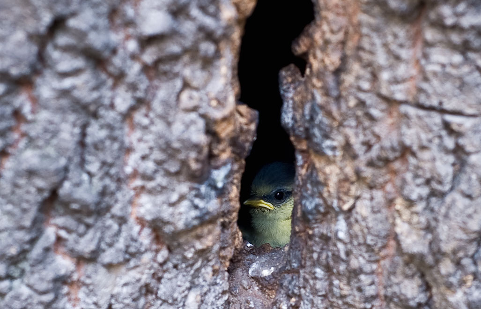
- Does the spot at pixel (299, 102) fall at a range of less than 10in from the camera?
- yes
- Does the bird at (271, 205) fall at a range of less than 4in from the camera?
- no
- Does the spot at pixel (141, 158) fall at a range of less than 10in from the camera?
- yes
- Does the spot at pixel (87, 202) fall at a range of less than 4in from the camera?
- no
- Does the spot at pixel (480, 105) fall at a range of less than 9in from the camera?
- yes
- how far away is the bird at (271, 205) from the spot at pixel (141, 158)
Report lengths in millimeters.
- 105mm
